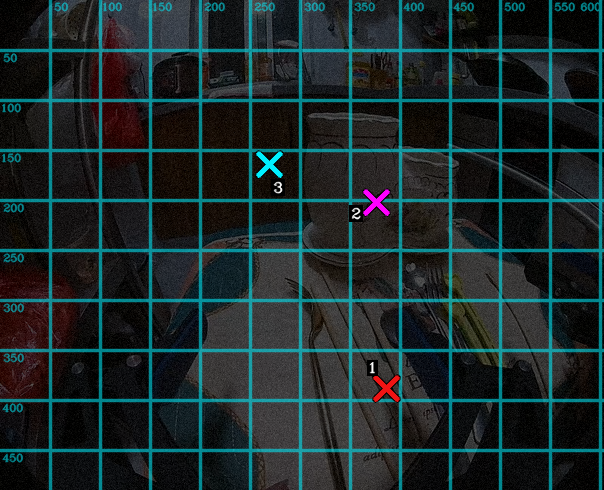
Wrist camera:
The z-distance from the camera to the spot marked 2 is 0.18 m.
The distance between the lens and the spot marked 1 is 0.13 m.
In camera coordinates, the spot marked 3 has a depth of 1.01 m.
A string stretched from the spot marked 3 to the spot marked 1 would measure 1.02 m.
